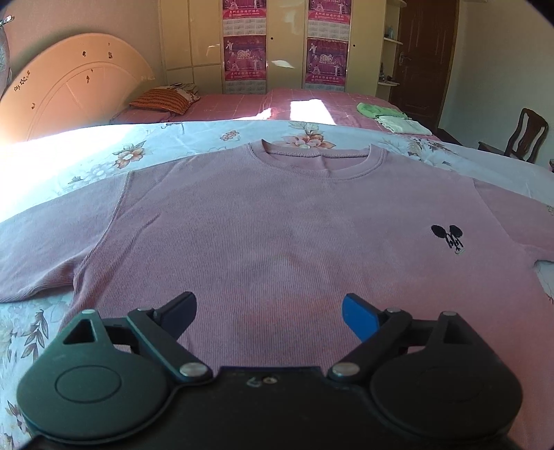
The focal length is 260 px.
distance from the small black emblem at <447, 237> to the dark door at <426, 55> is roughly 3240 mm
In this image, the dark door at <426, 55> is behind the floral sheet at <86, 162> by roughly 1706 mm.
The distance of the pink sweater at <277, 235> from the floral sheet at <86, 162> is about 375 mm.
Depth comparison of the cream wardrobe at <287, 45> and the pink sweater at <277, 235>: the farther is the cream wardrobe.
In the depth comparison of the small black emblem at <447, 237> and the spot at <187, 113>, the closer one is the small black emblem at <447, 237>.
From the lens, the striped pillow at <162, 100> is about 1381 mm away.
